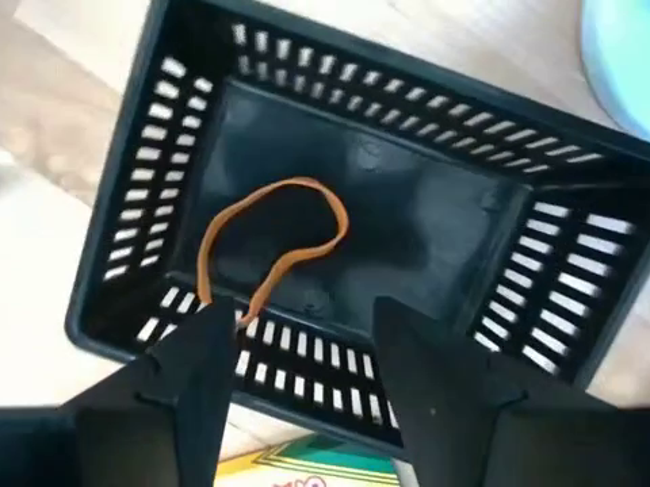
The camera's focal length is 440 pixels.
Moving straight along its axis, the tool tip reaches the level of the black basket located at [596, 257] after 0.030 m.
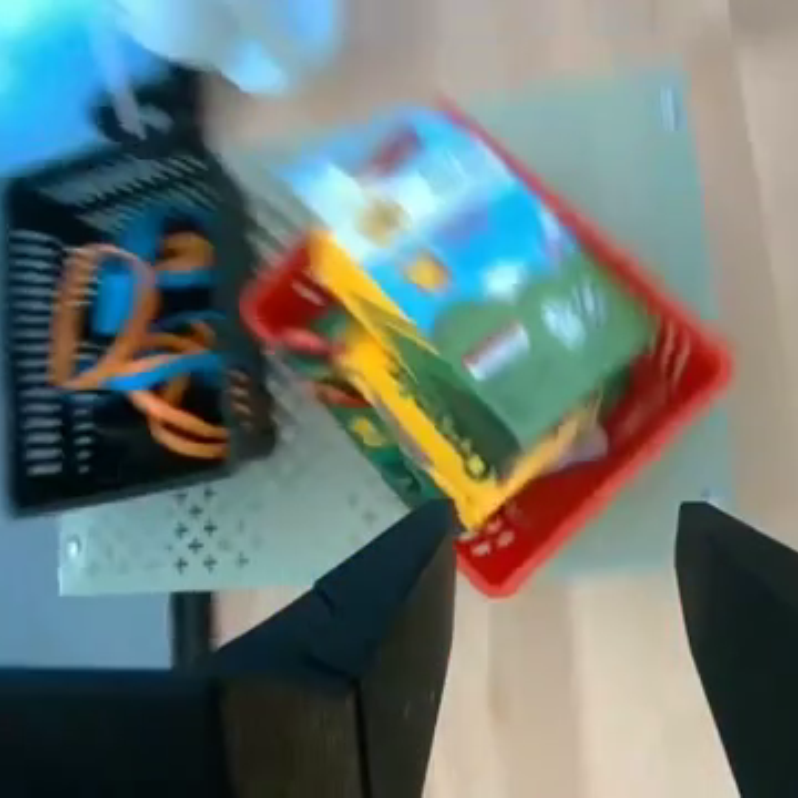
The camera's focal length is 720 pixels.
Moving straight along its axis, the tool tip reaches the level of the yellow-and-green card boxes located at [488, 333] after 0.126 m.
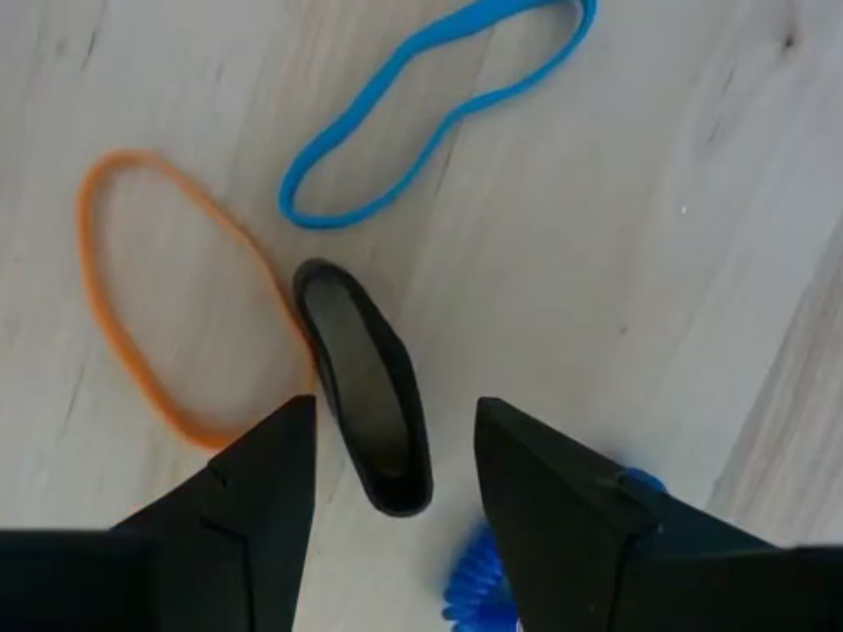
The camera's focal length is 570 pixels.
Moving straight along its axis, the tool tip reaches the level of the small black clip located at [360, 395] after 0.022 m.
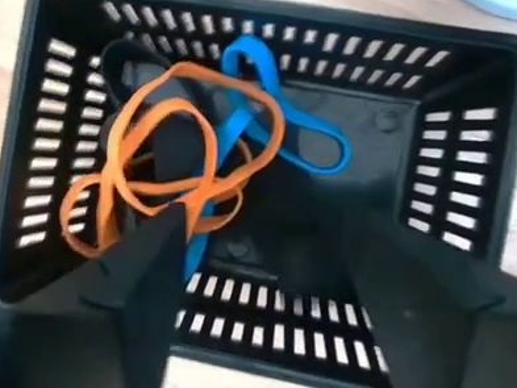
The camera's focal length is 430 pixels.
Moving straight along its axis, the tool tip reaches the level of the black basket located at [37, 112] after 0.045 m.
